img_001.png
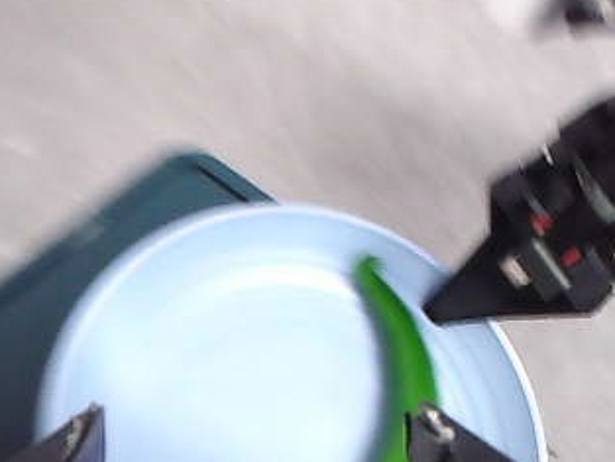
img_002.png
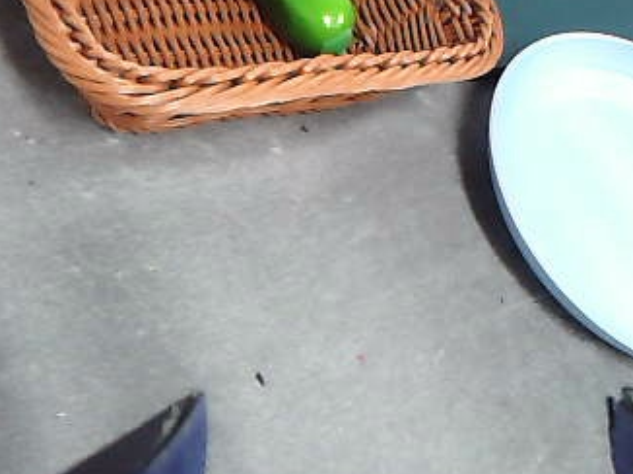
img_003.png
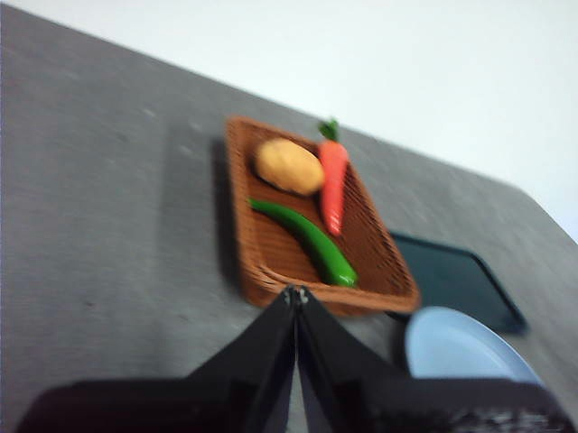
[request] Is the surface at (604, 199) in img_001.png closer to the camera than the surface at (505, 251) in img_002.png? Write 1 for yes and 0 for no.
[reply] 1
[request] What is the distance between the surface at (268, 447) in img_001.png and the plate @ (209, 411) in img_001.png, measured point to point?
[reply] 28 mm
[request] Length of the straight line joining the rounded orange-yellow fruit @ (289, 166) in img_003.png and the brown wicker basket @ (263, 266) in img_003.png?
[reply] 201 mm
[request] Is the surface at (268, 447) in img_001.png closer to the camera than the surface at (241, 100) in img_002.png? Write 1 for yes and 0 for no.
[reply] 0
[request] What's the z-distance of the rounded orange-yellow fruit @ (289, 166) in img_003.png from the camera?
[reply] 503 mm
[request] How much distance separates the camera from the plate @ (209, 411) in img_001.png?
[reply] 363 mm
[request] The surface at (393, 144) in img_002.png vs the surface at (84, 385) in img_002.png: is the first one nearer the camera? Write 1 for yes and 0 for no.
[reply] 0
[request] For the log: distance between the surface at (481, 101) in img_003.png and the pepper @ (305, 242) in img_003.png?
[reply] 689 mm
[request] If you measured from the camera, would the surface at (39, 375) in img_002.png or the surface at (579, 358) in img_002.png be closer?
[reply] The surface at (39, 375) in img_002.png
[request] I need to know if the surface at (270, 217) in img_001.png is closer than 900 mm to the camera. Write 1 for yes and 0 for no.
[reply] 1
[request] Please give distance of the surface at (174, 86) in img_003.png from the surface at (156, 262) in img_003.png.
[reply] 372 mm
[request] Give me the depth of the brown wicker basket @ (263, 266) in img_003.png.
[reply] 332 mm
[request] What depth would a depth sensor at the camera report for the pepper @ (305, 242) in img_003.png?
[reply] 455 mm
